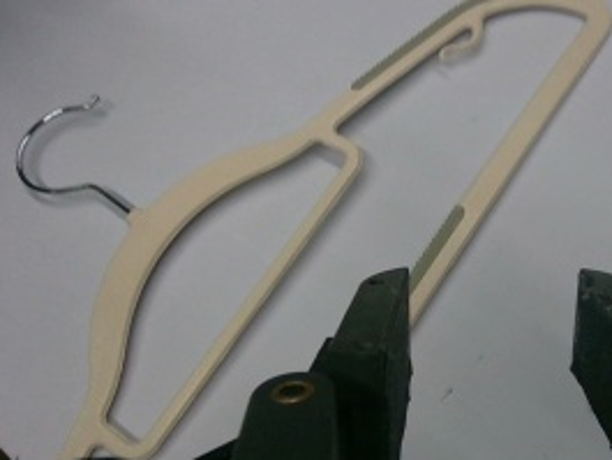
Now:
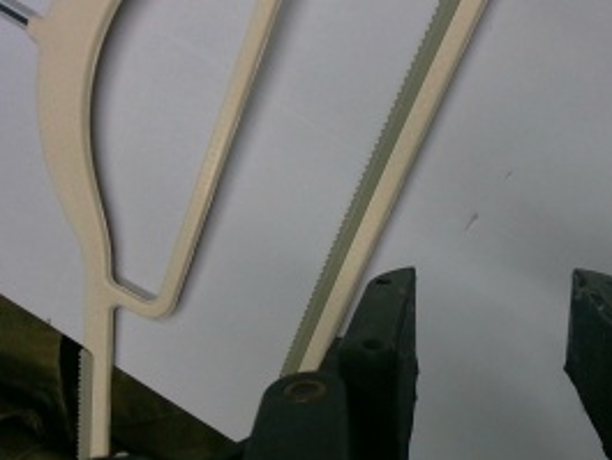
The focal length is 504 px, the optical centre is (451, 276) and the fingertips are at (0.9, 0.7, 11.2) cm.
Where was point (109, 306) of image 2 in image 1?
[90, 444]
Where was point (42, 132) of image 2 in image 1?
[101, 289]
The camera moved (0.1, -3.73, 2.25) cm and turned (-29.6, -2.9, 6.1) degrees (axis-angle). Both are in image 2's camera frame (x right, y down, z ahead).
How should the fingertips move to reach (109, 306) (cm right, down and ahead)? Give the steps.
Same point in image 1: (90, 444)
Lens distortion: small
Corrected for the turn = (90, 444) rotated by (29.6, 2.9, -6.1) degrees = (148, 209)
Parallax in y = 209 - 306 = -97 px
Pixels from centre = 209 - 276 = -67 px
Depth = (focal length * move down - pixels from centre * move ahead) / parallax = (504 * (-3.73) - (-67) * 2.25) / (-97) = (-1879.92 - (-150.75)) / (-97) = -1729.17 / (-97) = 17.8 cm
Right of the camera = (x - centre x) * depth / focal length = (109 - 451) * 17.8 / 504 = -12.1 cm
Down from the camera = (y - centre y) * depth / focal length = (306 - 276) * 17.8 / 504 = 1.1 cm
Offset = (right, down, depth) - fingertips = (-12.1, 1.1, 17.8) - (0.9, 0.7, 11.2) = (-13.0, 0.4, 6.6) cm
Is that point where the fingertips would close? no
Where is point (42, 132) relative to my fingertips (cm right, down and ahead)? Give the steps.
Same point in image 1: (101, 289)
Lens distortion: small
Corrected for the turn = (101, 289) rotated by (29.6, 2.9, -6.1) degrees = (92, 54)
Parallax in y = 54 - 132 = -78 px
Pixels from centre = 54 - 276 = -222 px
Depth = (focal length * move down - pixels from centre * move ahead) / parallax = (504 * (-3.73) - (-222) * 2.25) / (-78) = (-1879.92 - (-499.5)) / (-78) = -1380.42 / (-78) = 17.7 cm
Right of the camera = (x - centre x) * depth / focal length = (42 - 451) * 17.7 / 504 = -14.4 cm
Down from the camera = (y - centre y) * depth / focal length = (132 - 276) * 17.7 / 504 = -5.1 cm
Offset = (right, down, depth) - fingertips = (-14.4, -5.1, 17.7) - (0.9, 0.7, 11.2) = (-15.3, -5.8, 6.5) cm
Is that point where the fingertips would close? no
